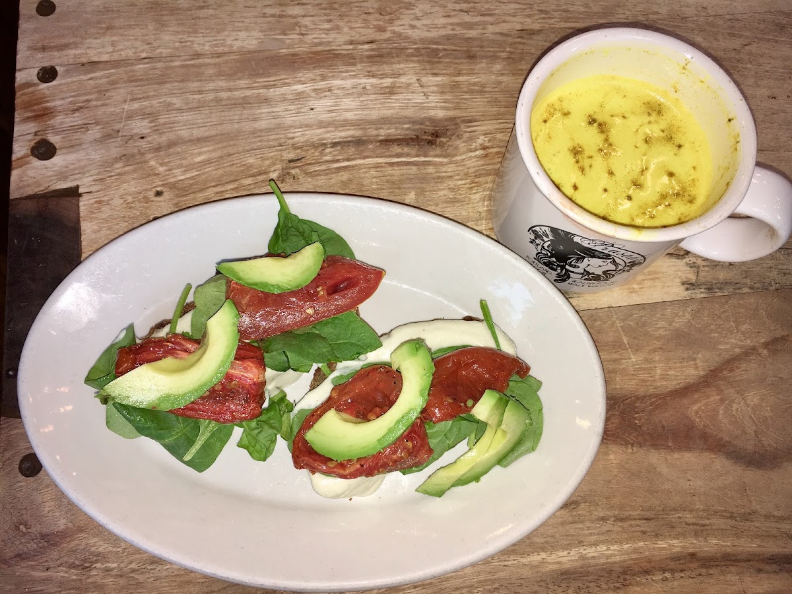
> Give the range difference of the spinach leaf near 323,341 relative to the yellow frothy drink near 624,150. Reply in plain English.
It's 60 millimetres deeper.
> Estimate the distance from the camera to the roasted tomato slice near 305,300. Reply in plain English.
It's roughly 415 millimetres from the lens.
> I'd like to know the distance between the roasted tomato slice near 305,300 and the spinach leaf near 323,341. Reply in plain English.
approx 21 millimetres
